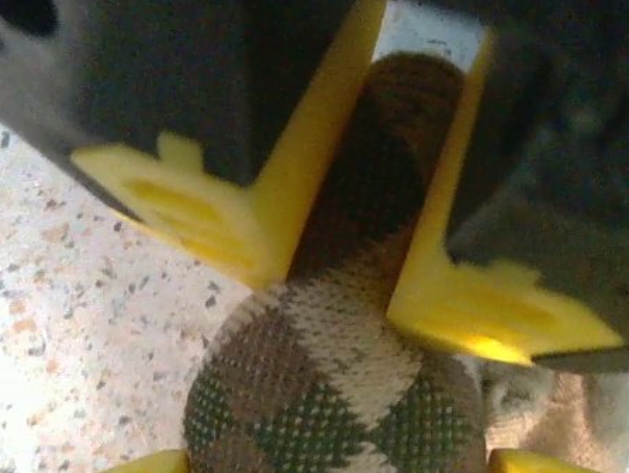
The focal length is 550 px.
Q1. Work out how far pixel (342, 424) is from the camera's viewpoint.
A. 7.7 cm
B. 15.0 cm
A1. A.

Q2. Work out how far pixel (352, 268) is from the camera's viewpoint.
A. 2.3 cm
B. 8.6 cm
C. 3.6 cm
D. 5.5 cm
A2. B.

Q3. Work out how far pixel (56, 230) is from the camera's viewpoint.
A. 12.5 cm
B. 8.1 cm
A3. A.

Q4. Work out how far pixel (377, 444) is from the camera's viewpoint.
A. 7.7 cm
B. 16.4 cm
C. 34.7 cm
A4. A.

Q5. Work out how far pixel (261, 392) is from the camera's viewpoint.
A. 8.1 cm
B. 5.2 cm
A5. A.

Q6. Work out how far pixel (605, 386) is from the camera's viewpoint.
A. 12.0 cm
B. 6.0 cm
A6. A.

